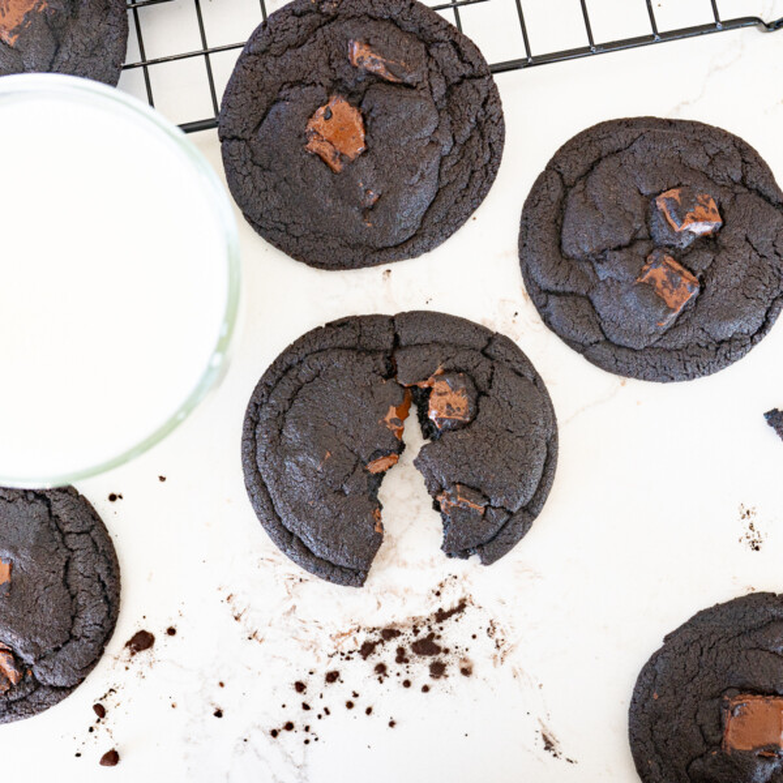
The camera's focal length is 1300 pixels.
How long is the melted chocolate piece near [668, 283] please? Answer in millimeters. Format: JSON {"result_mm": 19}
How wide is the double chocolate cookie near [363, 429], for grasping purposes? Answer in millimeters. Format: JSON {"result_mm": 96}
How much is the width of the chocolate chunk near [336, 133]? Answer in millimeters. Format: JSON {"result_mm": 17}
